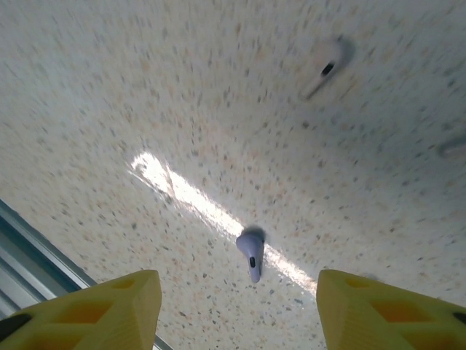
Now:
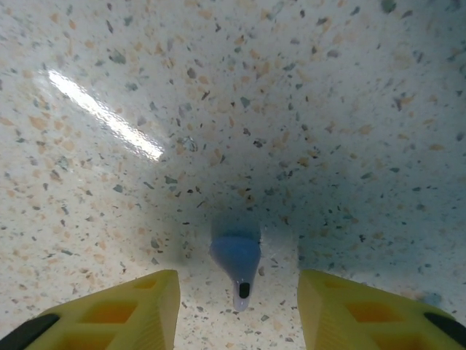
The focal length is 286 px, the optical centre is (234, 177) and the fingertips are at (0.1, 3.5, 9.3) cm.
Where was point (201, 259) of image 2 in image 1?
[233, 251]
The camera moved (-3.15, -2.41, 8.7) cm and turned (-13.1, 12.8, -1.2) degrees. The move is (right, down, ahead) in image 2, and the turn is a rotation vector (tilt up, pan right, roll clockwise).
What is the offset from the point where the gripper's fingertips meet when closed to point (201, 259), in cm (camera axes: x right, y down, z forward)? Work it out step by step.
Same point in image 1: (233, 251)
Lens distortion: small
Without the rotation = (233, 251) rotated by (13.1, -12.8, 1.2) degrees = (168, 184)
Disparity in y = 184 - 259 = -75 px
Pixels from centre = 184 - 177 = 7 px
Depth = (focal length × move down - pixels from centre × move ahead) / disparity = (286 × (-2.41) - 7 × 8.7) / (-75) = (-689.26 - 60.9) / (-75) = -750.16 / (-75) = 10.0 cm
Right of the camera = (x - centre x) × depth / focal length = (201 - 234) × 10.0 / 286 = -1.2 cm
Down from the camera = (y - centre y) × depth / focal length = (259 - 177) × 10.0 / 286 = 2.9 cm
Offset = (right, down, depth) - fingertips = (-1.2, 2.9, 10.0) - (0.1, 3.5, 9.3) = (-1.3, -0.6, 0.7) cm
Would the fingertips close on that exact spot? maybe
